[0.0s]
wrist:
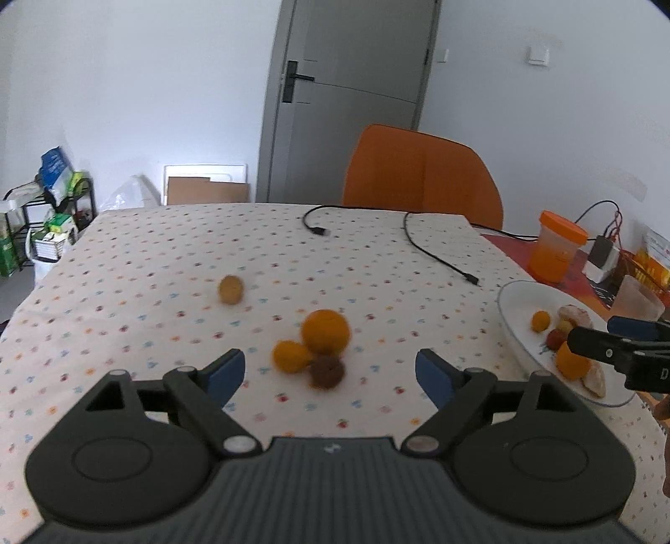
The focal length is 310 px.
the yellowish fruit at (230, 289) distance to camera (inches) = 10.7
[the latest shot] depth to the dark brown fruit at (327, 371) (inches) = 8.2
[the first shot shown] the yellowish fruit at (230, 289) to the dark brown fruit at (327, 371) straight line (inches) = 4.8
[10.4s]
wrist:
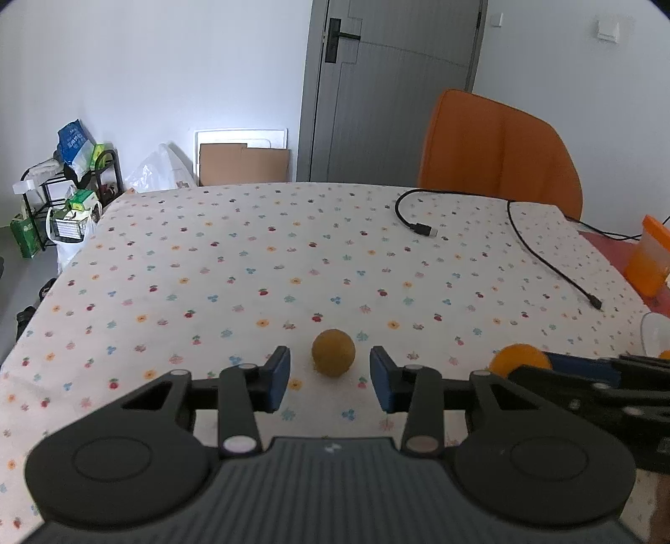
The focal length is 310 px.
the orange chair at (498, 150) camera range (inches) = 22.8
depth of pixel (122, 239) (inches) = 9.9
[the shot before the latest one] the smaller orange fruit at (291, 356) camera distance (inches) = 8.5
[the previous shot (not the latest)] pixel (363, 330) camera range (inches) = 10.8
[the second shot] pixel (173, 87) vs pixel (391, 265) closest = pixel (391, 265)
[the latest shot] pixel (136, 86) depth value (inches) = 41.8
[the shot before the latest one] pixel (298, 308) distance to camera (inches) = 11.3
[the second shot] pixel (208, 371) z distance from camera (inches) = 6.5
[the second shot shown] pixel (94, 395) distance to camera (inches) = 5.3
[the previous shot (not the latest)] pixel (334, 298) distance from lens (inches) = 12.2
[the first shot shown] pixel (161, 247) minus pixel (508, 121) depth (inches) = -24.6
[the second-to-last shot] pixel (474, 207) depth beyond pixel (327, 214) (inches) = 10.6
